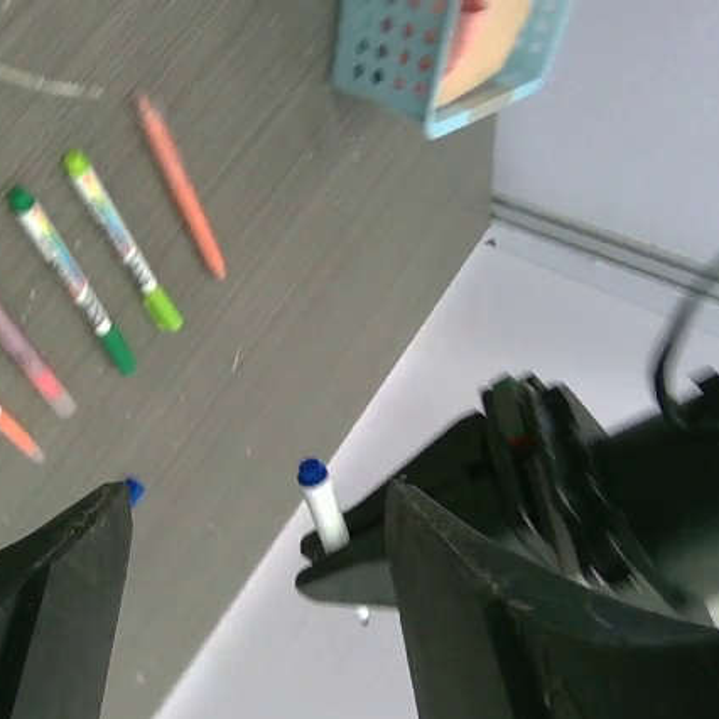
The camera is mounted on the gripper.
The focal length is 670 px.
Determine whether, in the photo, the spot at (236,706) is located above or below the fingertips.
below
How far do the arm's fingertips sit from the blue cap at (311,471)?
2.3 in
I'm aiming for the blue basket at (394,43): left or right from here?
right
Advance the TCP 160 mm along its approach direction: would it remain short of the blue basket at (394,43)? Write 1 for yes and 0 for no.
1
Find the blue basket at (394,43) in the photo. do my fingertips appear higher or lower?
lower
